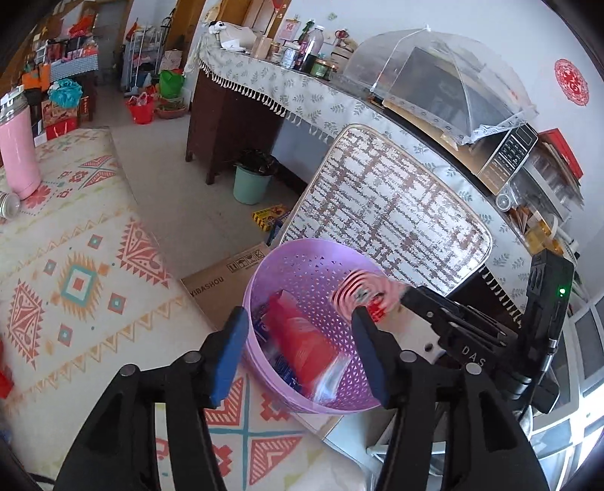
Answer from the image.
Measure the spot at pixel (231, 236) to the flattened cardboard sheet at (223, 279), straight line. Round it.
81 cm.

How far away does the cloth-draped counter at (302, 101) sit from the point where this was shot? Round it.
76 cm.

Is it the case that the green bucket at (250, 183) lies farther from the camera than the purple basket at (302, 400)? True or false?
True.

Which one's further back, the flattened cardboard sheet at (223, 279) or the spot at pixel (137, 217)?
The flattened cardboard sheet at (223, 279).

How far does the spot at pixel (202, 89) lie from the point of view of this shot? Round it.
107 cm.

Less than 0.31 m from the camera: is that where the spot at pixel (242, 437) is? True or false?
True.

